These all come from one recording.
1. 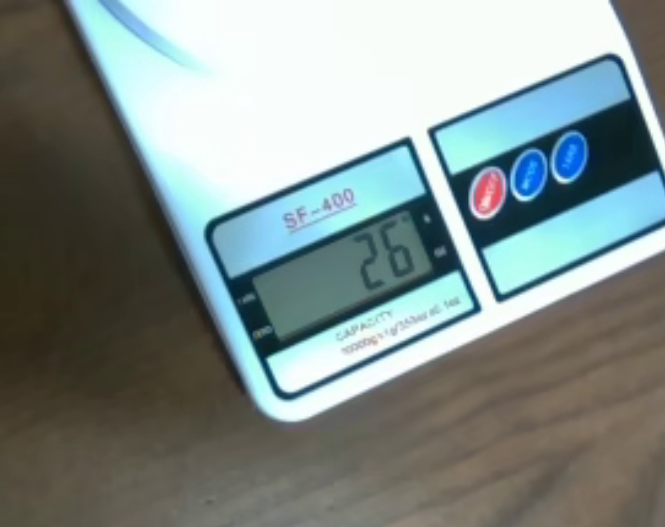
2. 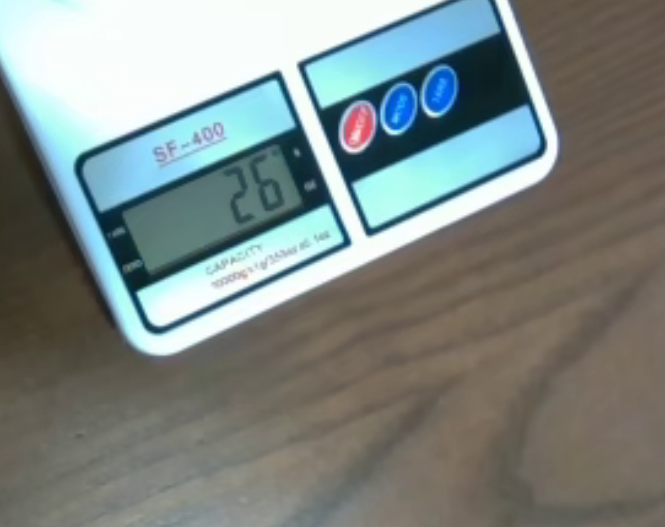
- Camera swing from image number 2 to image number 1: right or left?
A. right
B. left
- B
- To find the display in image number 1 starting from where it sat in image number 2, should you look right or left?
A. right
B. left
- A
